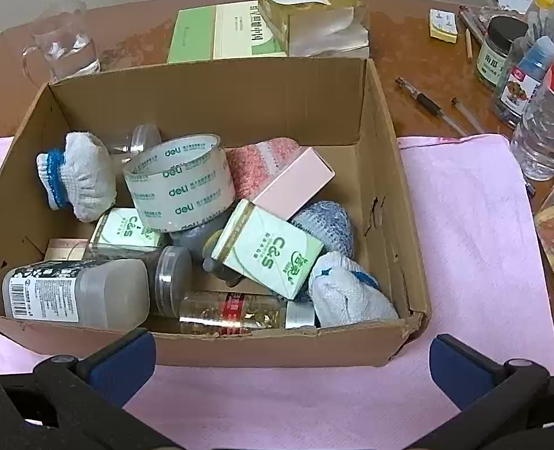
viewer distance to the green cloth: not in view
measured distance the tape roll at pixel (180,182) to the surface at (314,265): 10.9 cm
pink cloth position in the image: (468,209)
